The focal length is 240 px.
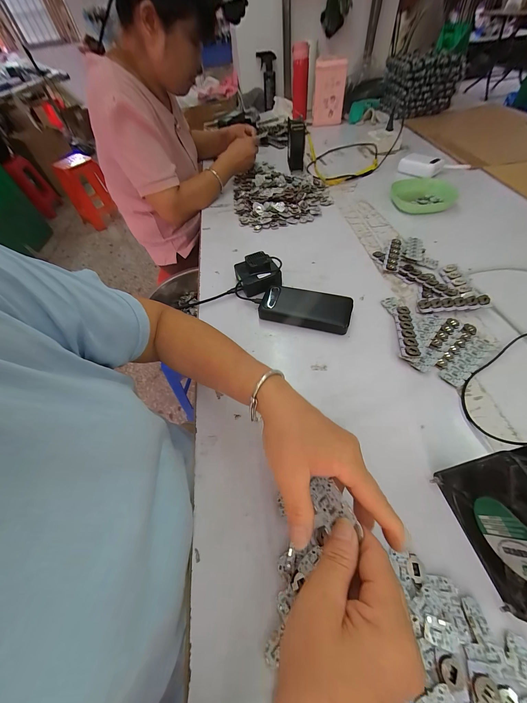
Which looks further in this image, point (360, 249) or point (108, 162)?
point (108, 162)

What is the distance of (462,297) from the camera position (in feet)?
1.392

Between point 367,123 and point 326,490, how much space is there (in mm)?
1523

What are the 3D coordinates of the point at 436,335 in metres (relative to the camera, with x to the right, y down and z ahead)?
(0.271, -0.025, 0.384)

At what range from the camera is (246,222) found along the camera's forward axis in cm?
63.3

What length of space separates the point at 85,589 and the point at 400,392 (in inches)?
14.89

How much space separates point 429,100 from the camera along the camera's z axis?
3.579 ft

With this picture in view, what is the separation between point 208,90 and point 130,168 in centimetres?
97.0

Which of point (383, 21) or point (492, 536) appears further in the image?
point (383, 21)

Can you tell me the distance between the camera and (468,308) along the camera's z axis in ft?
1.360

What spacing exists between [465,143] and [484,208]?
669 mm

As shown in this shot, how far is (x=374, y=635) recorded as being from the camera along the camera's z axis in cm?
13.4

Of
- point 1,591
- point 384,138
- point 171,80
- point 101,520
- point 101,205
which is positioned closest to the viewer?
point 1,591

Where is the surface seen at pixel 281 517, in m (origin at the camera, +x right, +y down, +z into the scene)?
(0.020, 0.185, 0.273)

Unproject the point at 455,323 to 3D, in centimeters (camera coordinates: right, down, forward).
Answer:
(31.0, -4.5, 39.6)

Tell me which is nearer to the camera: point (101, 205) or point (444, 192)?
point (444, 192)

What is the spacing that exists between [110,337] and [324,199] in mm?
676

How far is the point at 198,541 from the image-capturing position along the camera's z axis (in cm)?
27.1

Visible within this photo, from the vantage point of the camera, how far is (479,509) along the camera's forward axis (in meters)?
0.231

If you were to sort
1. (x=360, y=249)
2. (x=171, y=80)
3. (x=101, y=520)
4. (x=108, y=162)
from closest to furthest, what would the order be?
(x=101, y=520)
(x=360, y=249)
(x=171, y=80)
(x=108, y=162)

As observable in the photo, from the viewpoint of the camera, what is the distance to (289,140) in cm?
79.0

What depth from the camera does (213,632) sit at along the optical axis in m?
0.230

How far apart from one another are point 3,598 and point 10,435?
0.090 metres
